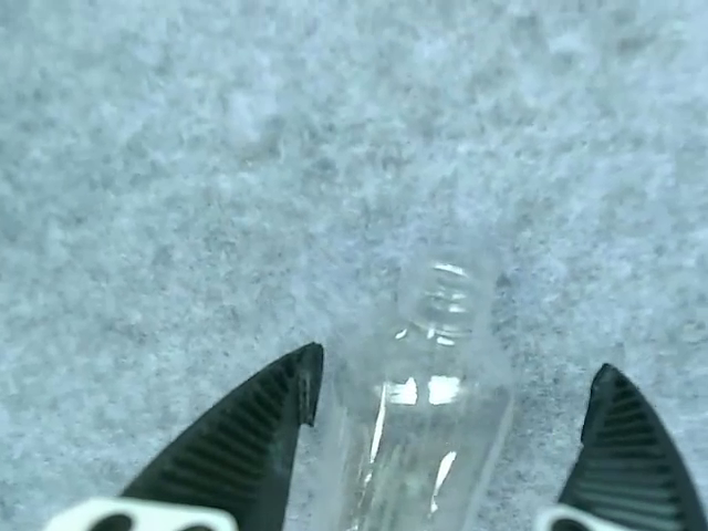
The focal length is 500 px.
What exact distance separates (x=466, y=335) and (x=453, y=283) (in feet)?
0.052

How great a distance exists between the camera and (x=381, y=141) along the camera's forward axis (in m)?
0.114

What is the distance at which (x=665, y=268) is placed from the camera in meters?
0.123

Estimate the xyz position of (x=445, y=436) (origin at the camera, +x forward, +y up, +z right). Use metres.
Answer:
(0.140, -0.048, 0.022)

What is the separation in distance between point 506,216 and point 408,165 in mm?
27

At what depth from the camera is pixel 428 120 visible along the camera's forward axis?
0.111m

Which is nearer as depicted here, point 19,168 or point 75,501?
point 19,168

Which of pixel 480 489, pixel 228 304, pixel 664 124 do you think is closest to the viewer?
pixel 664 124

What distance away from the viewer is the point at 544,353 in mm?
134

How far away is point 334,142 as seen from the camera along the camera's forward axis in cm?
11.4

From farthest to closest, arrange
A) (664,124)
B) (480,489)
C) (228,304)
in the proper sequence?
(480,489)
(228,304)
(664,124)

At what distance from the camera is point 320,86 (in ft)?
0.360

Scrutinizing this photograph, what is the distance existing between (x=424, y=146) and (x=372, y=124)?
0.042 feet

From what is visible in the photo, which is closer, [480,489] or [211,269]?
[211,269]

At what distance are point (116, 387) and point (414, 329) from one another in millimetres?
88

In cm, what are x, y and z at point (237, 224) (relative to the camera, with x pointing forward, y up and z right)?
(12.3, 1.0, -3.2)

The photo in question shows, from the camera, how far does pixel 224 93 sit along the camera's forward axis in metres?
0.111

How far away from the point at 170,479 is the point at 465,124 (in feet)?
0.297

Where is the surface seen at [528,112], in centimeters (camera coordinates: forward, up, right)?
(11.0, 3.4, 3.6)

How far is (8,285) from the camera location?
0.133 m

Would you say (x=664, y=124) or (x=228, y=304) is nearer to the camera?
(x=664, y=124)

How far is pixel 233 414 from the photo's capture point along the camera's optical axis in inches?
3.82
